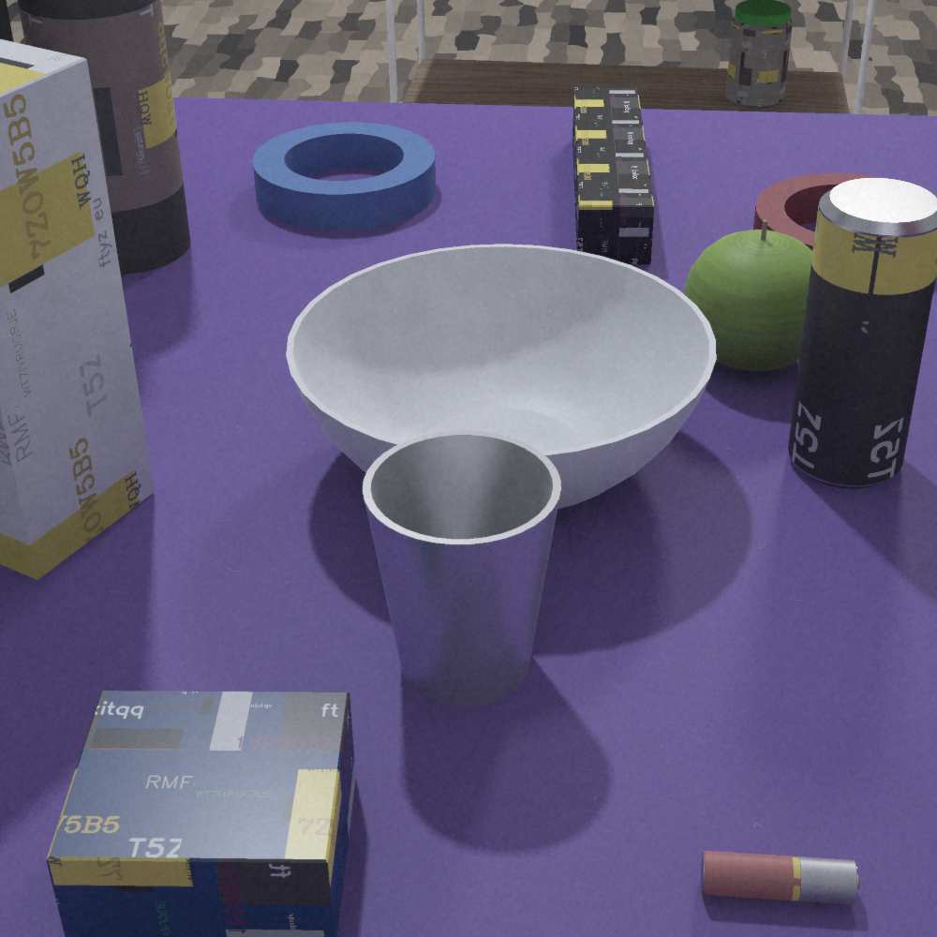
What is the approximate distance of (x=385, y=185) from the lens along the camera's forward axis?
0.936 m

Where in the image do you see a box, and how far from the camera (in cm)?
(207, 816), 48.8 cm

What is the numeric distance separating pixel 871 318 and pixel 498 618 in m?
0.219

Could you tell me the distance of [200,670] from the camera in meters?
0.609

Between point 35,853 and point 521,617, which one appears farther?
point 521,617

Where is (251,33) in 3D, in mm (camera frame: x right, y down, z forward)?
(-532, -1066, 3760)

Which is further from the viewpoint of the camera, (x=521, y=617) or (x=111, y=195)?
(x=111, y=195)

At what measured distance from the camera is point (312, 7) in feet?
12.873

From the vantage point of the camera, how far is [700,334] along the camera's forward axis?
70.3cm

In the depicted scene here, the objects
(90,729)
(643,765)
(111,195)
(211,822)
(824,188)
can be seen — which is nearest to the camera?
(211,822)

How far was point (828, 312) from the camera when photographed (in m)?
0.662

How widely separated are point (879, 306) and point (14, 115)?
0.357 metres

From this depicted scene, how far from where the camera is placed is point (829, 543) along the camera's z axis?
2.206 ft

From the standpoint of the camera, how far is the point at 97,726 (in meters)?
0.523

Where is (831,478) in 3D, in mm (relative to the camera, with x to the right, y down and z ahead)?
(166, 4, 701)

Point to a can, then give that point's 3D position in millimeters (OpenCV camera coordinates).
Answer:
(864,331), at (169, -59, 656)

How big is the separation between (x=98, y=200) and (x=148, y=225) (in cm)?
26.5

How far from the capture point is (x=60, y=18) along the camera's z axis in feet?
2.656

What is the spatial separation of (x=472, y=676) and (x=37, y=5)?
1.506 feet
